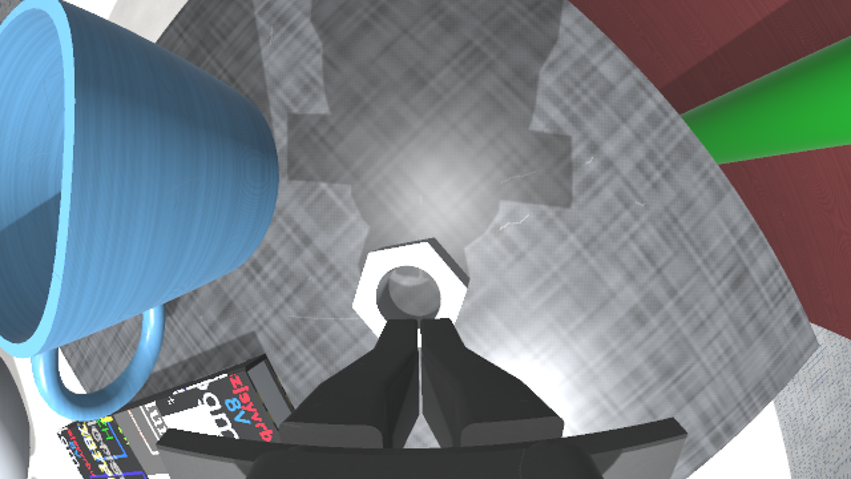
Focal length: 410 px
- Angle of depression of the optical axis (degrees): 80°
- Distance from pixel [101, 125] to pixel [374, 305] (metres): 0.092 meters
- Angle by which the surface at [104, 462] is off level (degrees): 0°
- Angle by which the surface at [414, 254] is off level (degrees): 0°
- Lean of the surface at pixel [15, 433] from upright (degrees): 41°
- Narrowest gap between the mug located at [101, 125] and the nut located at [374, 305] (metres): 0.043 meters
